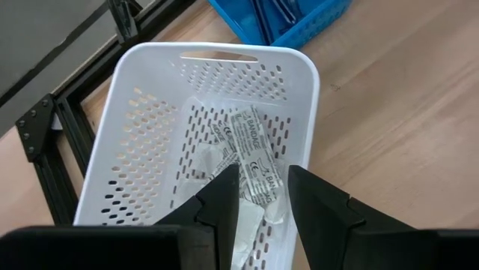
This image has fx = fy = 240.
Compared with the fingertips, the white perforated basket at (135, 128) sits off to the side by 0.099 metres left.
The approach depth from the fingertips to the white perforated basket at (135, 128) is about 0.095 metres.
